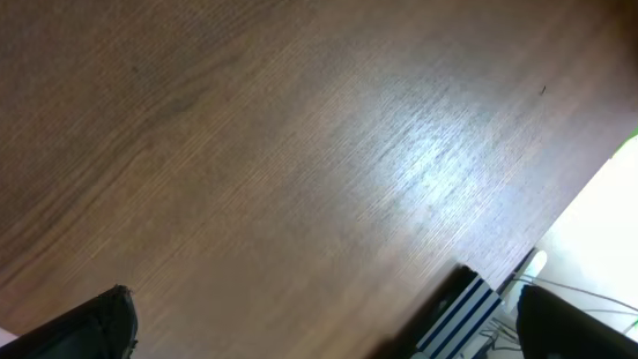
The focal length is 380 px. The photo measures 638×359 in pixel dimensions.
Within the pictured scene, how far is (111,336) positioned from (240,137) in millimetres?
240

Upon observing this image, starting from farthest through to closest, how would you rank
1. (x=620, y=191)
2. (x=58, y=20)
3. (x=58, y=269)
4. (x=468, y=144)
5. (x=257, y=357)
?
(x=620, y=191) > (x=468, y=144) > (x=257, y=357) > (x=58, y=269) > (x=58, y=20)

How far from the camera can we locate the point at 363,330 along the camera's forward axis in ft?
1.316

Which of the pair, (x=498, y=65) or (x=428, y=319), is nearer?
(x=498, y=65)

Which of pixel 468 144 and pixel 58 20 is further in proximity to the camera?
pixel 468 144

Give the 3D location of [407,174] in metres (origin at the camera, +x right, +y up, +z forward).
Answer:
(0.089, 0.005, 0.376)

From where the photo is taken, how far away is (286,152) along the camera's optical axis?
32.9cm

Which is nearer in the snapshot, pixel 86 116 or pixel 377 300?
pixel 86 116

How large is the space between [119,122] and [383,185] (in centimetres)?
23.7

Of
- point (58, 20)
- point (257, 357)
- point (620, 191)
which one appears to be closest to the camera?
point (58, 20)

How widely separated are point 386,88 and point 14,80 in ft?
0.949

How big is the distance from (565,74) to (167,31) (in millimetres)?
415

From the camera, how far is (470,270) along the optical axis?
425mm

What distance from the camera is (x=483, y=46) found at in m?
0.373

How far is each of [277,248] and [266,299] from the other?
51mm

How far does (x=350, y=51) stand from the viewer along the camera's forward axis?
32.8 cm

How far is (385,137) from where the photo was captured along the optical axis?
359mm

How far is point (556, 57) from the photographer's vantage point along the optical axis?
406 mm

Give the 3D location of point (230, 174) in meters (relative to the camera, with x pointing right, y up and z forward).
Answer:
(-0.075, 0.004, 0.317)

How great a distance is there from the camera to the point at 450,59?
0.363m

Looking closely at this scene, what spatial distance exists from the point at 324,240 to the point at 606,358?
30.0 cm

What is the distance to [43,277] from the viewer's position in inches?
11.33

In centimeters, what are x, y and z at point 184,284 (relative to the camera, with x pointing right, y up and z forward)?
(-11.7, -9.1, 32.6)
